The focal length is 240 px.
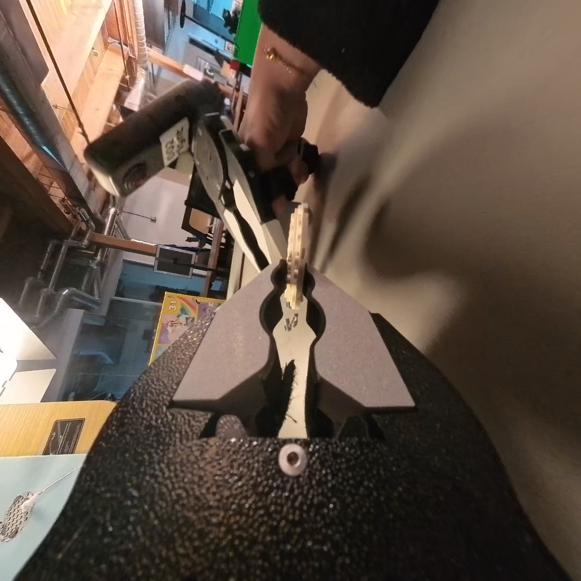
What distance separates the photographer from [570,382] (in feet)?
0.223

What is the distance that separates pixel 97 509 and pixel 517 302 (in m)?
0.124

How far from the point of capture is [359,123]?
0.196m

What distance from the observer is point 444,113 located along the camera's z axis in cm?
12.3

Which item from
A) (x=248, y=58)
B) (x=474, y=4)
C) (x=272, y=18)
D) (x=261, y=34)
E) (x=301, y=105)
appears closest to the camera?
(x=474, y=4)

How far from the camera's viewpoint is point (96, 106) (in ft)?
16.119

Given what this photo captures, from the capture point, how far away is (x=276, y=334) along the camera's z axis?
280 millimetres

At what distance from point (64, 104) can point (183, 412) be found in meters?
5.716

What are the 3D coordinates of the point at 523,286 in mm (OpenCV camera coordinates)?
(78, -1, 81)

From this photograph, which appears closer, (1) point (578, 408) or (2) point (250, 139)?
(1) point (578, 408)

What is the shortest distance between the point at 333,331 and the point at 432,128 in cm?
12.2

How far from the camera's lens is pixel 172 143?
201 mm

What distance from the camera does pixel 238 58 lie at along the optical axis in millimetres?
485

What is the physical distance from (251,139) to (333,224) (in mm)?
98

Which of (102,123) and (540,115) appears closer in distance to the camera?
(540,115)

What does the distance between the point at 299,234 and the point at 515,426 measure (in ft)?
0.351

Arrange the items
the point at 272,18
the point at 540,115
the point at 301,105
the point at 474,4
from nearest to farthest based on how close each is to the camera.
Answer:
the point at 540,115 < the point at 474,4 < the point at 272,18 < the point at 301,105

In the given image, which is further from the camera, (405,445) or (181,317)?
(181,317)

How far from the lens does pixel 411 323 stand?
0.118 meters

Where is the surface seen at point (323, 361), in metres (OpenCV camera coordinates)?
(0.010, 0.022, 0.075)

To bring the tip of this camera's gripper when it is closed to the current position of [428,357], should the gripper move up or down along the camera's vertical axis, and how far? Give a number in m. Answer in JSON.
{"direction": "down", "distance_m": 0.045}

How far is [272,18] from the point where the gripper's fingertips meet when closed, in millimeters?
156

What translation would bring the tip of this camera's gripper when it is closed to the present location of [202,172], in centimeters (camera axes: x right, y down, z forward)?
(-8.6, -10.0, 8.4)

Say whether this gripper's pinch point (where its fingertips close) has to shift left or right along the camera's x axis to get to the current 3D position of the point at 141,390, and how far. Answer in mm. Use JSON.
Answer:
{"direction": "left", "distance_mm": 41}

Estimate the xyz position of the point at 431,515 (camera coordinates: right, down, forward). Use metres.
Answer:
(0.025, 0.039, 0.043)

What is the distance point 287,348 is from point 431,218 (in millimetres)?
174

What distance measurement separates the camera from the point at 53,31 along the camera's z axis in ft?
12.243
